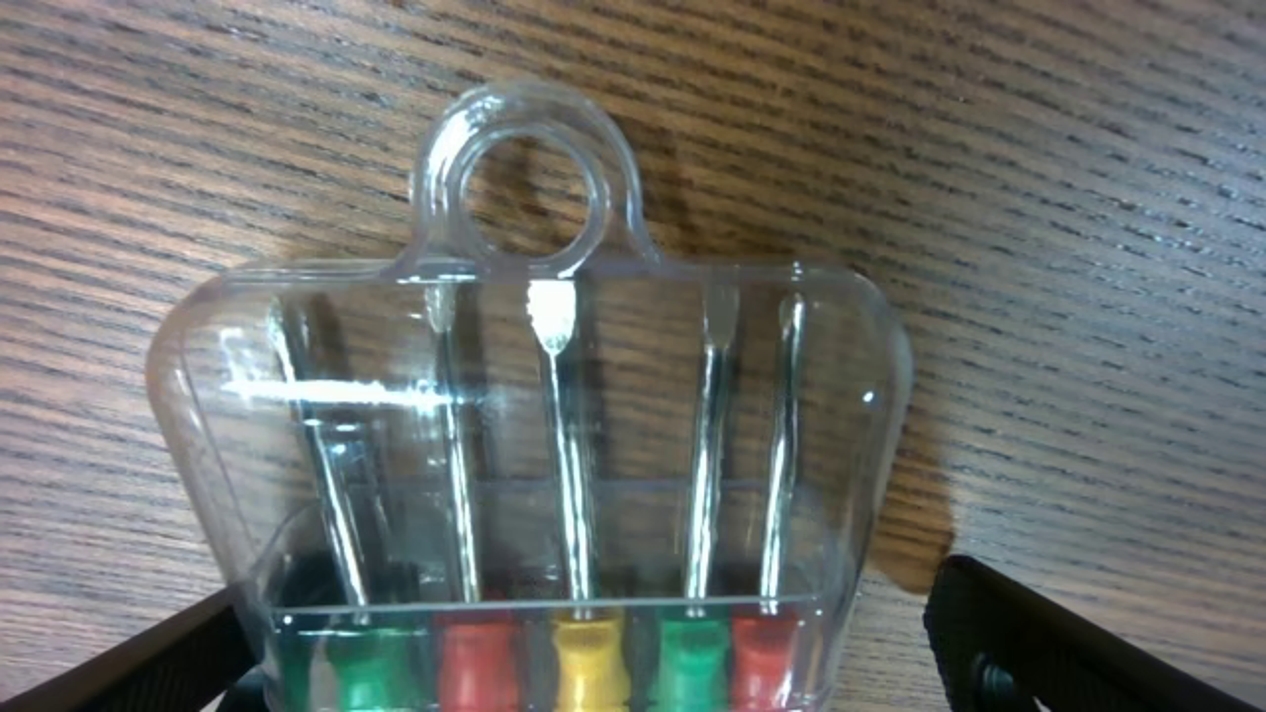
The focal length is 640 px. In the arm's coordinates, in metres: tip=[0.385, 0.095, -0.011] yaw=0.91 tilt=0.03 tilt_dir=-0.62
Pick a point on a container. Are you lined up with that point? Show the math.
Container: pixel (535, 457)
Going straight down, the gripper lands at: (627, 585)
Error right in the picture: about -0.012 m
Error up in the picture: about 0.024 m
Picture right, in the arm's axes = (cos(yaw), sin(yaw)) = (cos(0.91), sin(0.91)) = (0.614, 0.790)
Picture up, in the arm's axes = (-sin(yaw), cos(yaw)) = (-0.790, 0.614)
Move = error right * picture right + error up * picture up = -0.012 * (0.614, 0.790) + 0.024 * (-0.790, 0.614) = (-0.026, 0.005) m
Target = tip + move = (0.385, 0.095) + (-0.026, 0.005) = (0.359, 0.100) m
Distance to move = sqrt((-0.026)^2 + 0.005^2) = 0.026 m
Lined up (within 0.02 m)? 0.026 >= 0.02, so no
